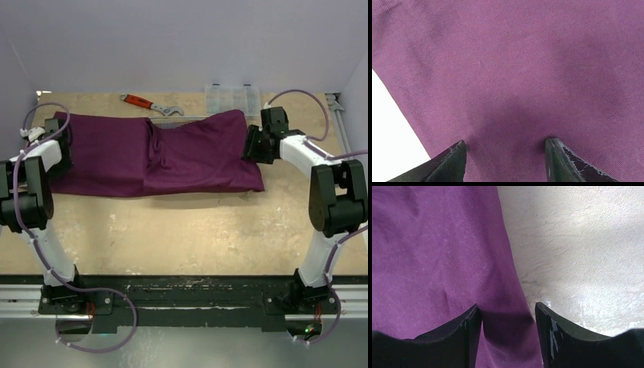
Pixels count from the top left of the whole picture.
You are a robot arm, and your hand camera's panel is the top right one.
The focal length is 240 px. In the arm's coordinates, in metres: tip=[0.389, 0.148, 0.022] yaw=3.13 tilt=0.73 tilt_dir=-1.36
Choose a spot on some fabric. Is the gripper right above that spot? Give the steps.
Fabric: at (594, 50)
Spot straight below the gripper: (510, 140)
Error right in the picture ≈ 0.049 m
Error up in the picture ≈ 0.057 m
Picture right, in the arm's axes = (cos(yaw), sin(yaw)) = (cos(3.13), sin(3.13)) = (-1.000, 0.012)
Picture up, in the arm's axes = (-sin(yaw), cos(yaw)) = (-0.012, -1.000)
Move = error right × picture right + error up × picture up = 0.049 × (-1.000, 0.012) + 0.057 × (-0.012, -1.000) = (-0.050, -0.056) m
New position = tip + move = (0.389, 0.148) + (-0.050, -0.056) = (0.339, 0.092) m
Length of the move = √((-0.050)² + (-0.056)²) = 0.075 m
Lined up (within 0.02 m)? 0.075 ≥ 0.02, so no
